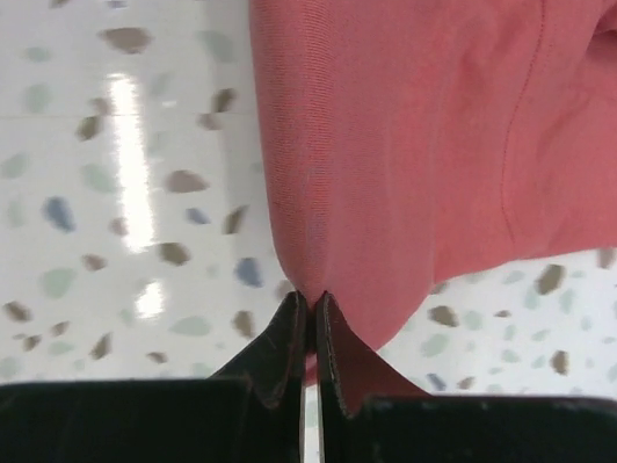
Q1. whats closer to the camera the point at x=314, y=238 or the point at x=59, y=367
A1. The point at x=314, y=238.

Q2. whats closer to the camera the point at x=71, y=98 or the point at x=376, y=36
A2. The point at x=376, y=36.

Q3. Need depth of the point at x=387, y=221 from the camera. No need to be exact. Spell it out.
A3. Nine inches.

Q4. does the camera sit more than 4.4 inches from the point at x=14, y=0
(yes/no)
A4. Yes.

